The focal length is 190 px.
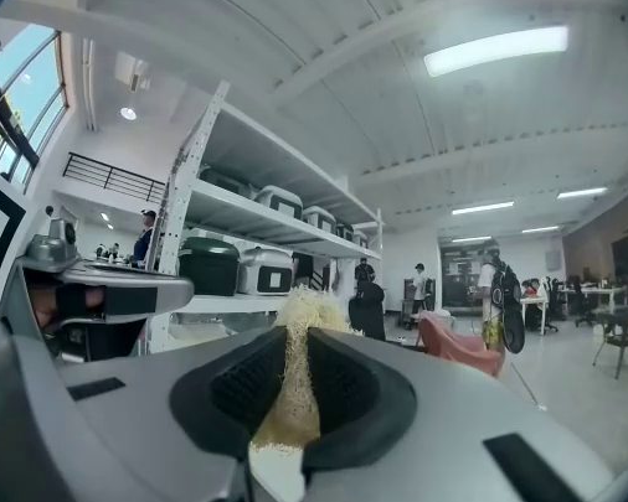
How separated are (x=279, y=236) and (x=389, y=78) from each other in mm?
1764

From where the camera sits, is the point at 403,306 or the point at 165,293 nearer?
the point at 165,293

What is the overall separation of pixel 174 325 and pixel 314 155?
2539 millimetres

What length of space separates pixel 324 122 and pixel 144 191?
249.63 inches

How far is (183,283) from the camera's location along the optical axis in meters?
0.14

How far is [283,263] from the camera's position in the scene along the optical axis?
1096mm

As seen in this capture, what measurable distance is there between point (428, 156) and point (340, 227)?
195.7 centimetres

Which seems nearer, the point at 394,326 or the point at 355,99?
the point at 355,99

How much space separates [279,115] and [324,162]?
1.07m

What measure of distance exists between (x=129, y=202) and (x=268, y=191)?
20.204 feet

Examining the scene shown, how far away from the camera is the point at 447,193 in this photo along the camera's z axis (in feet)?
10.63

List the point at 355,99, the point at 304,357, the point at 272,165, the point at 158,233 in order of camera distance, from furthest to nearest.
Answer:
the point at 355,99
the point at 272,165
the point at 158,233
the point at 304,357

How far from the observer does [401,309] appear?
4.87 meters

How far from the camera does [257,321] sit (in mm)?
3653

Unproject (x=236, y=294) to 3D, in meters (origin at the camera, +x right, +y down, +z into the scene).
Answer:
(-0.390, 0.225, 0.898)

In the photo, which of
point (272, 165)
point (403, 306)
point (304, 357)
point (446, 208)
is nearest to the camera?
point (304, 357)

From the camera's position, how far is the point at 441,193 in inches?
129.09

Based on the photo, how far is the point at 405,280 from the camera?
5.01 metres

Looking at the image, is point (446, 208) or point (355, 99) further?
point (446, 208)

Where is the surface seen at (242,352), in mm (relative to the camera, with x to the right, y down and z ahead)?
(-32, 48, 79)

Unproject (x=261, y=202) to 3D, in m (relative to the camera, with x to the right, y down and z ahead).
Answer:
(-0.314, -0.288, 1.066)

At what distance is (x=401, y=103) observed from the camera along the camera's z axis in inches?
60.89

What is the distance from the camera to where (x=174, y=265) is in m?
0.52
